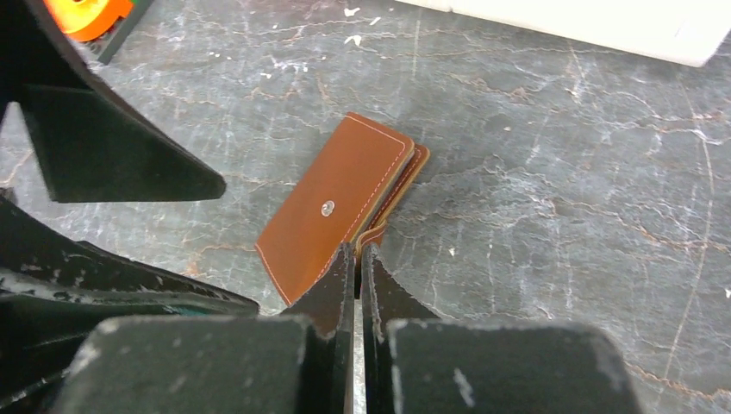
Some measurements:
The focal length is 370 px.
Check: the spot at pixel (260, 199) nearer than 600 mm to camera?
Yes

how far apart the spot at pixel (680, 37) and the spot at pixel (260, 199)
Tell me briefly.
Close to 238 mm.

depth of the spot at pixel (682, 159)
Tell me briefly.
That's 176 mm.

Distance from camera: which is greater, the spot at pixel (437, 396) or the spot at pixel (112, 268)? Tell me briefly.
The spot at pixel (112, 268) is the more distant one.

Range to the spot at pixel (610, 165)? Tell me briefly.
Looks like 186 mm.

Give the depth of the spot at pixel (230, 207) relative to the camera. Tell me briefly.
264 mm or so.

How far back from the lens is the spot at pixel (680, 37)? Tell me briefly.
Close to 159 mm.

